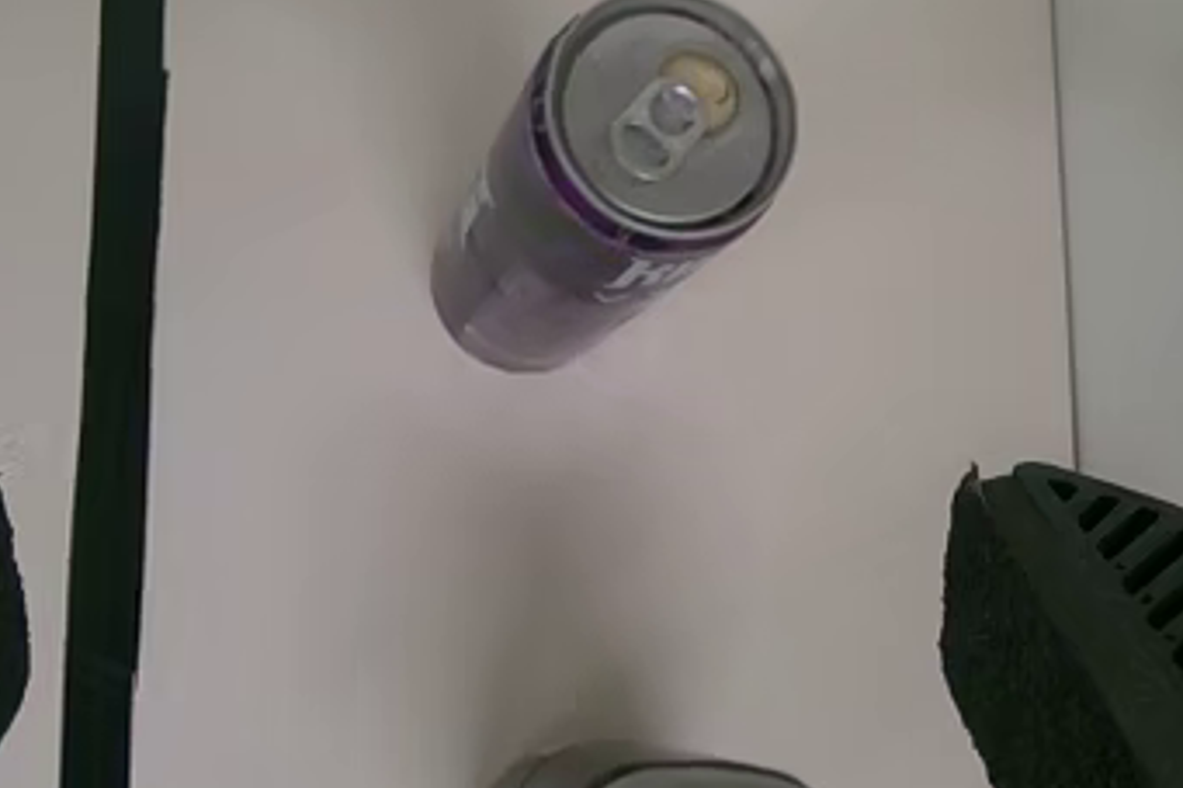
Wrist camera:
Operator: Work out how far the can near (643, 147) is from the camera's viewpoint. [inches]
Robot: 10.9 in
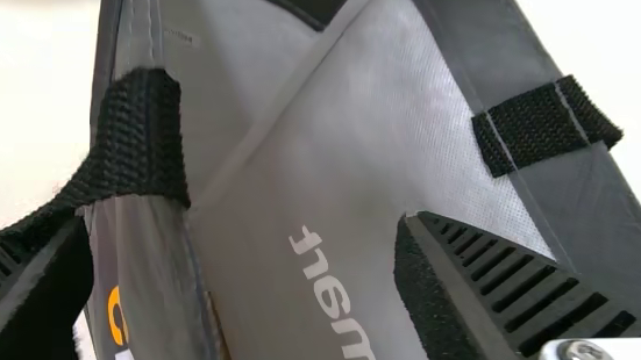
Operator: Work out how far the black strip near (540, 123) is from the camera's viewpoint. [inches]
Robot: 6.1 in
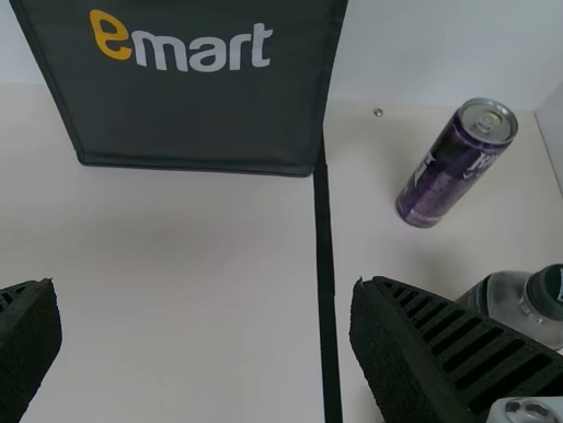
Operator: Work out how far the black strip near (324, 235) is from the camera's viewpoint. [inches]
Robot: 19.9 in
